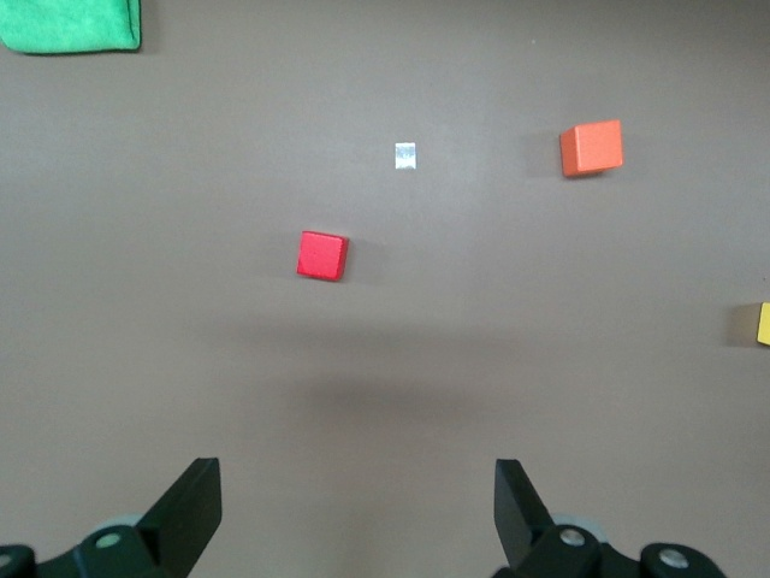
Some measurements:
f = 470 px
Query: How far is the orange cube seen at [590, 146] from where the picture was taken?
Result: about 0.504 m
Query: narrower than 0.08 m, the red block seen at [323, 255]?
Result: yes
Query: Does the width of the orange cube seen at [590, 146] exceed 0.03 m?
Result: yes
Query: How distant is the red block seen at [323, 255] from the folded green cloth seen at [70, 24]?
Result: about 0.381 m
